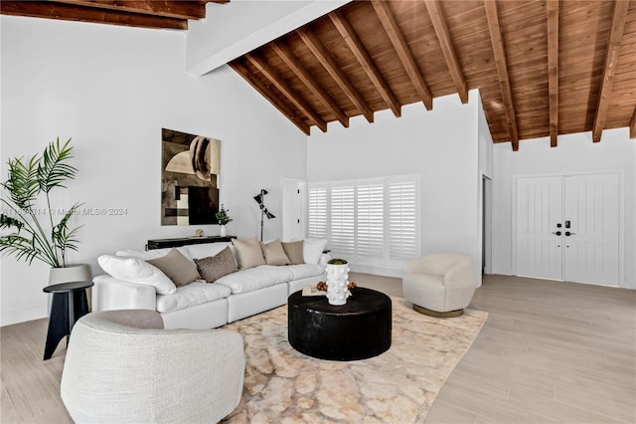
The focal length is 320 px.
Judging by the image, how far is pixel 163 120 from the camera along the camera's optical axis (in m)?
4.90

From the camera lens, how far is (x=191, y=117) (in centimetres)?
527

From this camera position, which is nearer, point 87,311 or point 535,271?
point 87,311

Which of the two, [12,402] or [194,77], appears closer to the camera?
[12,402]

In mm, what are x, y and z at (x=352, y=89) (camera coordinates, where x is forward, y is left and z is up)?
(5797, -621, 2223)

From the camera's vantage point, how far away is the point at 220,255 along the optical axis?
3967 millimetres

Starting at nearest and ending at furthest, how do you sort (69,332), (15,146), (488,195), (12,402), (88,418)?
(88,418)
(12,402)
(69,332)
(15,146)
(488,195)

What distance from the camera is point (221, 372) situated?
69.6 inches

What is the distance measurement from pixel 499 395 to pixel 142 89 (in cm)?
545

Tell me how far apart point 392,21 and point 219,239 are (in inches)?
157

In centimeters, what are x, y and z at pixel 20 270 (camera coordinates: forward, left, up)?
(368, 342, -67)

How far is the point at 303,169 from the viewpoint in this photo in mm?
7574

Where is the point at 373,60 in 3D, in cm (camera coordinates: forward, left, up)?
(512, -88, 242)

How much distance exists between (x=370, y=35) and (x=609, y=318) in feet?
15.8

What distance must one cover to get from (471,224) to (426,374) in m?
3.58

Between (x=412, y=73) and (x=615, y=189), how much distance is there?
4.18 metres

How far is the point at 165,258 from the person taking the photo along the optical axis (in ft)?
11.1

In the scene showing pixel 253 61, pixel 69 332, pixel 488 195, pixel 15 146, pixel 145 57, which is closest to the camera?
pixel 69 332

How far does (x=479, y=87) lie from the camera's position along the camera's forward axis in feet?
17.2

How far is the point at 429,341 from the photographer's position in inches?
122

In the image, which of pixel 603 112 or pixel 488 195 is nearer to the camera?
pixel 603 112

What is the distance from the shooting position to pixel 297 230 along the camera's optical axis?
7.80m

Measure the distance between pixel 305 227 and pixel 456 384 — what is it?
5591 mm
